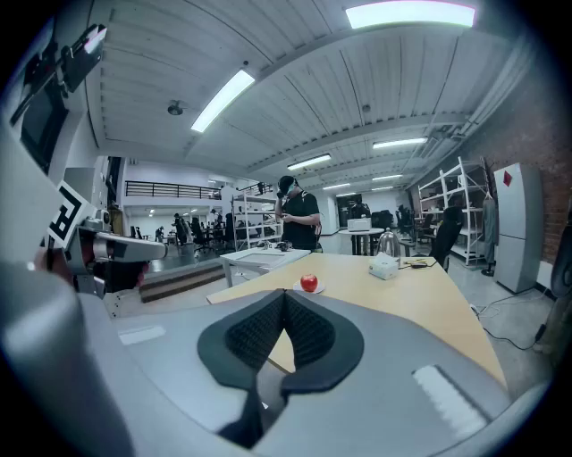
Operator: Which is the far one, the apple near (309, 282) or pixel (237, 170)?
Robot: pixel (237, 170)
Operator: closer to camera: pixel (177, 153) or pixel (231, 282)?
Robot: pixel (231, 282)
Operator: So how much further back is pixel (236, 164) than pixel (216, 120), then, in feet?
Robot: 6.1
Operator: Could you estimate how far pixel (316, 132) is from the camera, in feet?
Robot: 8.0
